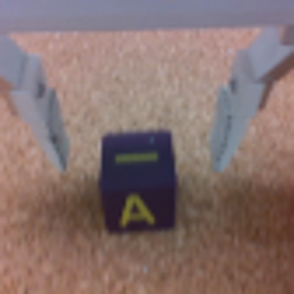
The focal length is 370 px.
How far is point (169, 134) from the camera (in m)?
0.176
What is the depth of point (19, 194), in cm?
19.9
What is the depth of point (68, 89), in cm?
26.2
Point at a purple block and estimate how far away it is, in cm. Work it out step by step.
Location: (138, 180)
Edge pixels: (140, 134), (140, 229)
Apparent span = 229 - 134 = 95 px
True span ≈ 4.5 cm
Distance from the camera = focal length * true span / apparent span = 370 * 4.5 / 95 = 17.5 cm
